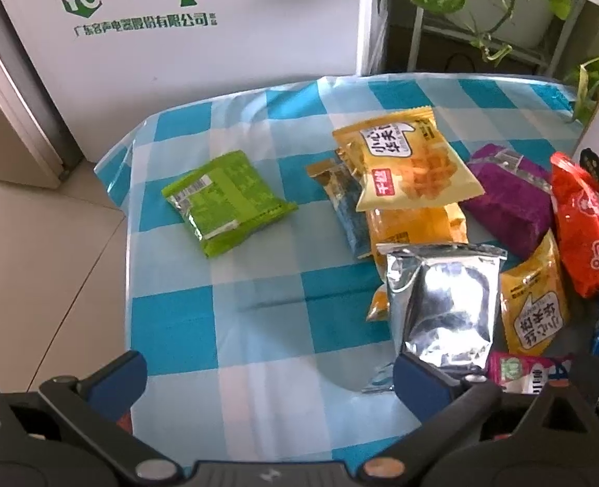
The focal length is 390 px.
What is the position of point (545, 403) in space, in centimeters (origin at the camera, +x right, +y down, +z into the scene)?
(5.9, 3.6, 7.2)

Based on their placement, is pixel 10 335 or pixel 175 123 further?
pixel 10 335

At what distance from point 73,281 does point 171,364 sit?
0.479 meters

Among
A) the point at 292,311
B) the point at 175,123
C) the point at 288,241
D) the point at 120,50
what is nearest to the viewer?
the point at 292,311

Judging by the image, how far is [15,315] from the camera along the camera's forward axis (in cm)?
54.5

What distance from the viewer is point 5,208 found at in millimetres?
681

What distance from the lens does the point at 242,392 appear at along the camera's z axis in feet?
0.674

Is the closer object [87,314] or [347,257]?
[347,257]

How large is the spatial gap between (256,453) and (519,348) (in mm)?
163

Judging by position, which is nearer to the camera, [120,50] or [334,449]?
[334,449]

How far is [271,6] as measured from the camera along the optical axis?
336 millimetres

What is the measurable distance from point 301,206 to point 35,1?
0.486 m

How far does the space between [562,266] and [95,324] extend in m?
0.600

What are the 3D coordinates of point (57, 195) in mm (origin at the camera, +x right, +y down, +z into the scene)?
(-496, -105, 684)

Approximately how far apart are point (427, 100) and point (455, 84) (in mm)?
61

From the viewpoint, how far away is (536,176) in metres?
0.242

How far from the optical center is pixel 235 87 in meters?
0.441

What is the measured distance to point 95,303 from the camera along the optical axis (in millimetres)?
557

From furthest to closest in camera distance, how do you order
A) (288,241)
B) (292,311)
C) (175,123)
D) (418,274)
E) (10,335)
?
(10,335), (175,123), (288,241), (292,311), (418,274)

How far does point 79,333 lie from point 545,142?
2.224 ft

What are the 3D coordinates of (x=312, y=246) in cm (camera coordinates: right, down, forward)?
(0.9, 0.2, 25.7)

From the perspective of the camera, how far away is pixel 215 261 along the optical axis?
25.2 centimetres

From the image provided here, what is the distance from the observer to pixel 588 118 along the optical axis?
1.099ft
